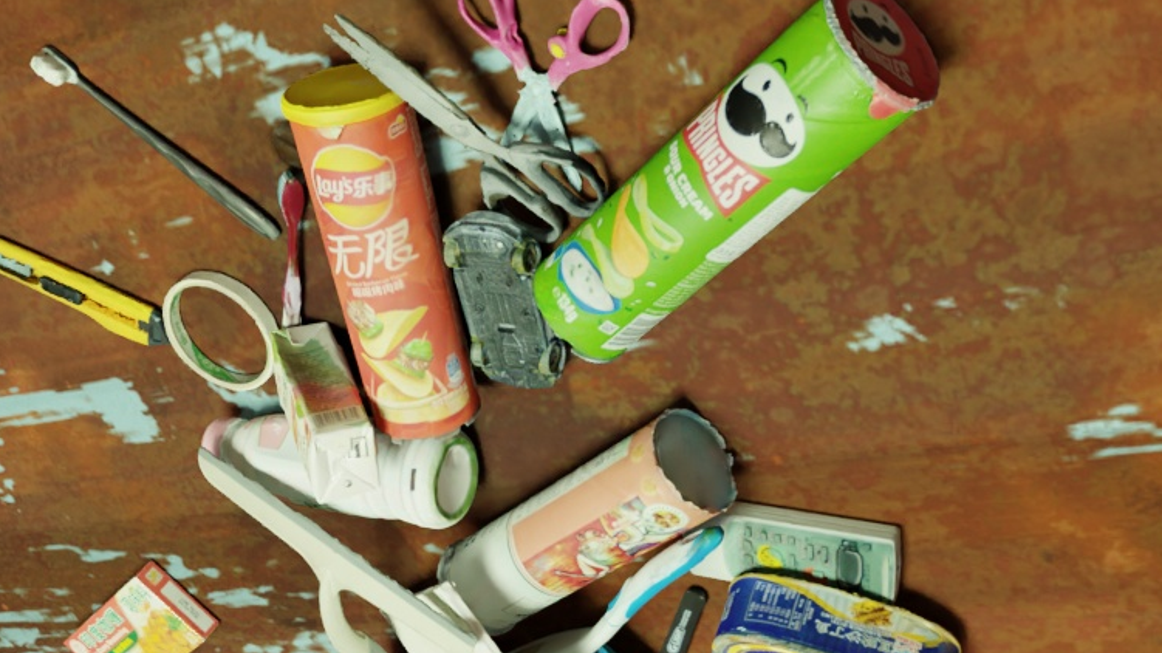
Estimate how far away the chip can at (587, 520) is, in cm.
89.9
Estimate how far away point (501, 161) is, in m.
0.747
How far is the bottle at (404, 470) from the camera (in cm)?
95.5
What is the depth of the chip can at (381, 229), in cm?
82.5
